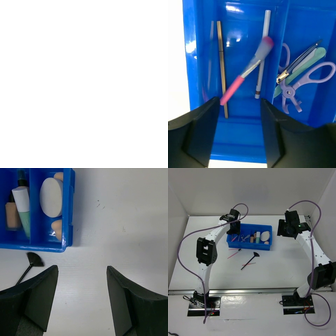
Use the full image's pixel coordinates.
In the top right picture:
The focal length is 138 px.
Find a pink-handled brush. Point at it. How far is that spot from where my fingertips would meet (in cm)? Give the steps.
Where the fingertips would meet: at (239, 100), depth: about 14.9 cm
Pink-handled brush: at (244, 71), depth: about 19.0 cm
Forward = object depth - fingertip depth = 19.0 - 14.9 = 4.1 cm
Right of the fingertips: about 0.6 cm
Down from the fingertips: about -3.5 cm
Straight-line distance = sqrt(forward^2 + right^2 + down^2) = sqrt(4.1^2 + 0.6^2 + (-3.5)^2) = 5.4 cm
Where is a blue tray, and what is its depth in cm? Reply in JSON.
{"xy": [192, 52], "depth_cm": 12.7}
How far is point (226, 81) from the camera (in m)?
0.221
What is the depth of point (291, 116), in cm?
23.8
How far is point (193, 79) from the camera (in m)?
0.136
